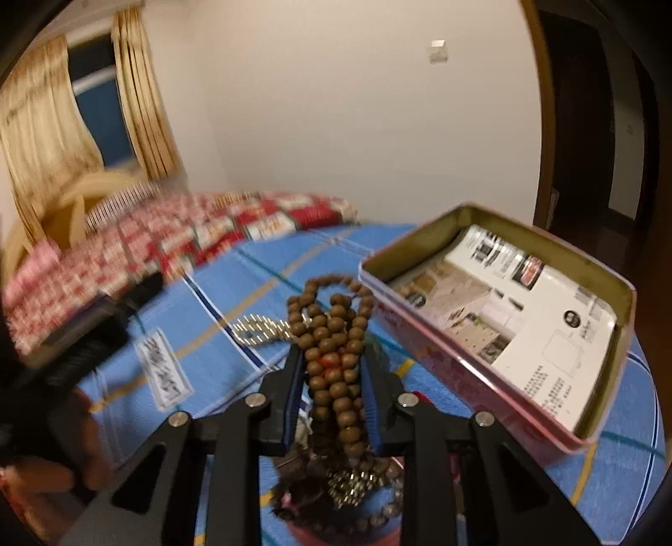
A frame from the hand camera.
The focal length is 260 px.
Between the open pink tin at x=483, y=366 and pixel x=201, y=182, the more distant from the lens is pixel x=201, y=182.
Pixel x=211, y=93 is farther from the camera than pixel x=359, y=102 by 0.47 meters.
Pixel x=304, y=177 sits deeper in the scene than pixel x=536, y=236, by 1.38 meters.
As the crow flies, the open pink tin at x=483, y=366 to pixel x=211, y=93 is 2.38 meters.
